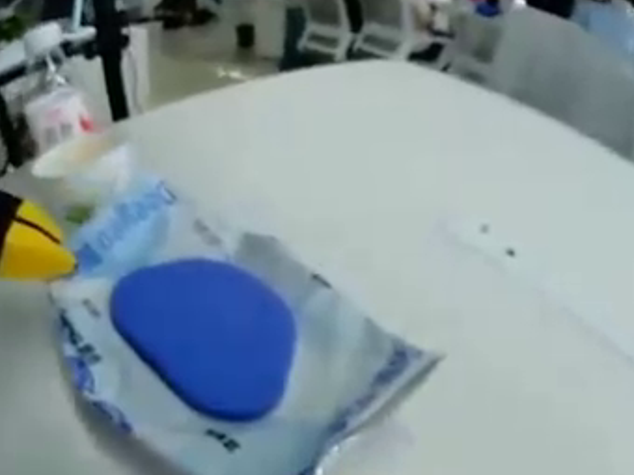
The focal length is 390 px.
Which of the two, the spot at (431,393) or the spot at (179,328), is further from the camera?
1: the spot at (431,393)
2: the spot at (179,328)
1
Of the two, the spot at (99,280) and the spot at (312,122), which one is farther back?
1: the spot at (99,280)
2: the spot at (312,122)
2
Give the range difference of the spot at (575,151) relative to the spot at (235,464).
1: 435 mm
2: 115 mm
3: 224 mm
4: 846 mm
1
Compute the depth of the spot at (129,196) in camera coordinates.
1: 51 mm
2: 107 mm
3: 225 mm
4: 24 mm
3
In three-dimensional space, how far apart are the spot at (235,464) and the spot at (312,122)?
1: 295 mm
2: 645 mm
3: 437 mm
3
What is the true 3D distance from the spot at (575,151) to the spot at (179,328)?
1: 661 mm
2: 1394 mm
1
